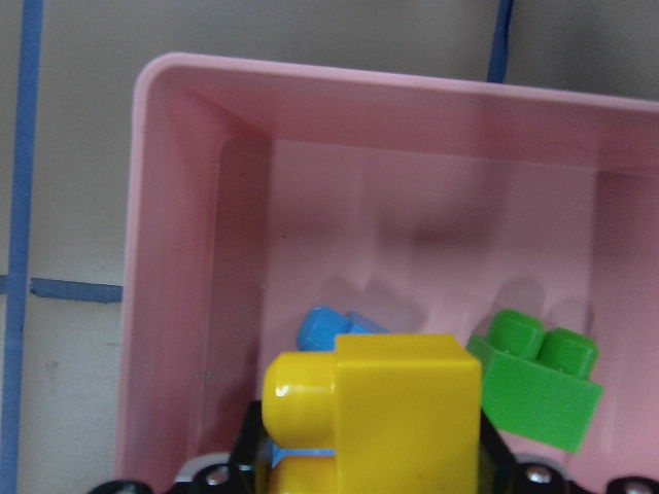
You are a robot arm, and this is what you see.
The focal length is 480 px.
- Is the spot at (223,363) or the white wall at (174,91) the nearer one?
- This photo doesn't show any white wall.
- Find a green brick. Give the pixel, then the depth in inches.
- (535,381), 9 in
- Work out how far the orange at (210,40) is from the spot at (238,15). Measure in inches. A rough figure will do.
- I don't see an orange.
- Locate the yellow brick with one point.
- (381,412)
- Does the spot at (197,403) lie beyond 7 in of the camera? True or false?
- True.
